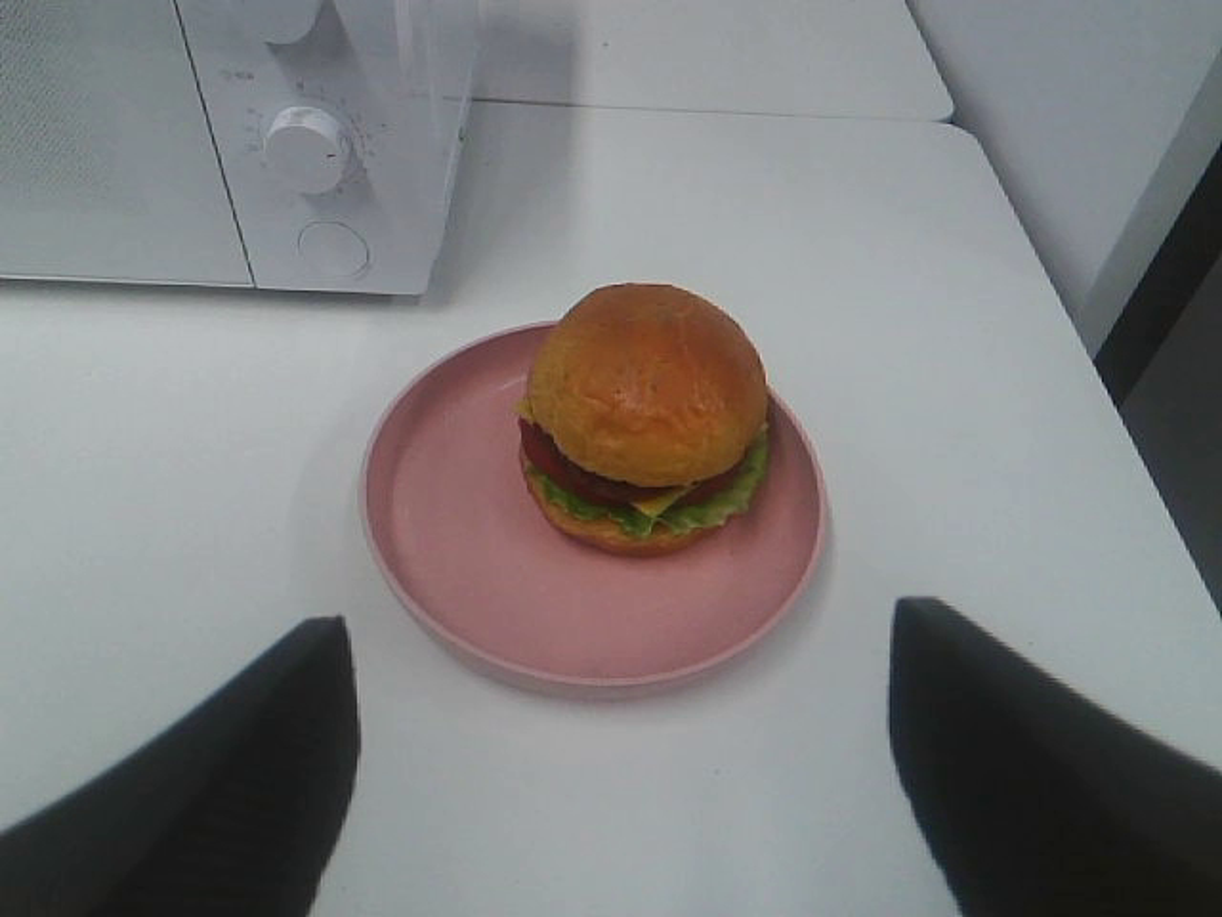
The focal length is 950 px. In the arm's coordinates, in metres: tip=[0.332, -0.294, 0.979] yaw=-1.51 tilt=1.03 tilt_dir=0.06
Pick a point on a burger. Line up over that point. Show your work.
Burger: pixel (648, 413)
Spot straight below the gripper: below the image
Error right in the image ≈ 0.021 m
Error up in the image ≈ 0.181 m
Image right, in the arm's axes = (cos(yaw), sin(yaw)) = (cos(-1.51), sin(-1.51)) = (0.061, -0.998)
Image up, in the arm's axes = (-sin(yaw), cos(yaw)) = (0.998, 0.061)
Move = error right · image right + error up · image up = 0.021 · (0.061, -0.998) + 0.181 · (0.998, 0.061) = (0.182, -0.010) m
New position = tip + move = (0.332, -0.294) + (0.182, -0.010) = (0.514, -0.304) m
Length of the move = √(0.182² + (-0.010)²) = 0.182 m
Already lined up (within 0.02 m)? 0.182 ≥ 0.02, so no
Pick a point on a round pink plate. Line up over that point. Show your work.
Round pink plate: pixel (461, 554)
Spot straight below the gripper: below the image
Error right in the image ≈ -0.057 m
Error up in the image ≈ 0.164 m
Image right, in the arm's axes = (cos(yaw), sin(yaw)) = (cos(-1.51), sin(-1.51)) = (0.061, -0.998)
Image up, in the arm's axes = (-sin(yaw), cos(yaw)) = (0.998, 0.061)
Move = error right · image right + error up · image up = -0.057 · (0.061, -0.998) + 0.164 · (0.998, 0.061) = (0.160, 0.067) m
New position = tip + move = (0.332, -0.294) + (0.160, 0.067) = (0.492, -0.227) m
Length of the move = √(0.160² + 0.067²) = 0.173 m
Already lined up (within 0.02 m)? 0.173 ≥ 0.02, so no
